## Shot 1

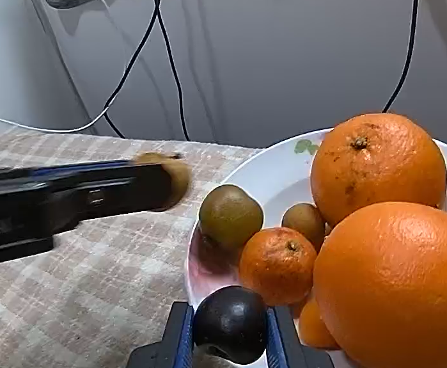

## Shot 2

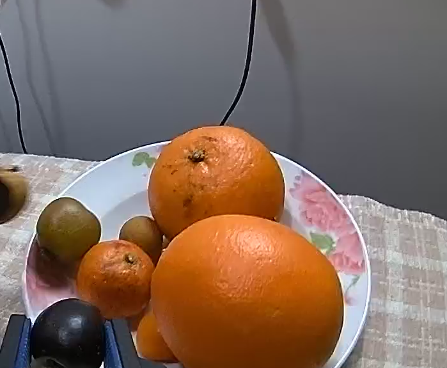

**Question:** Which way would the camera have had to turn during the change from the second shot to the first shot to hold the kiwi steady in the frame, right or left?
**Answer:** right

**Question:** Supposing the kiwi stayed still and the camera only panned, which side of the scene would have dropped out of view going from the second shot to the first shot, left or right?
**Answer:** right

